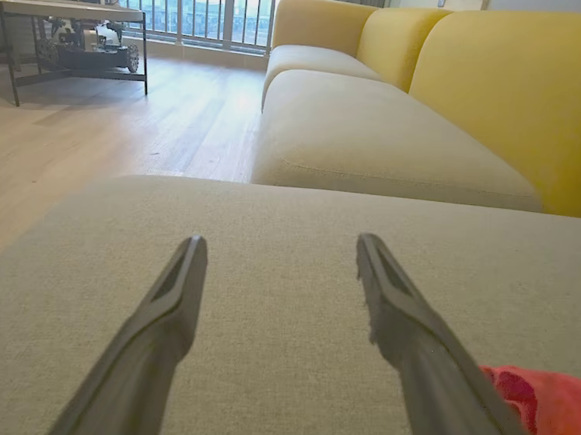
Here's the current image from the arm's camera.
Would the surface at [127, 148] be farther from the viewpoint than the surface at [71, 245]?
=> yes
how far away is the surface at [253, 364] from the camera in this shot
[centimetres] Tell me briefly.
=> Roughly 24.6 centimetres.
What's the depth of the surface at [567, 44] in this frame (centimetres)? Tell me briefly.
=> Somewhere near 80.9 centimetres.
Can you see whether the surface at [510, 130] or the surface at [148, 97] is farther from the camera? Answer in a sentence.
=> That would be the surface at [148, 97].
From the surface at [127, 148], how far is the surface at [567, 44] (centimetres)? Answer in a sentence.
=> They're about 144.5 centimetres apart.
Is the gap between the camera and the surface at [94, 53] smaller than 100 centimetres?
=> no
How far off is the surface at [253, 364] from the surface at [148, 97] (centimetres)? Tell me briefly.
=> About 229.8 centimetres apart.
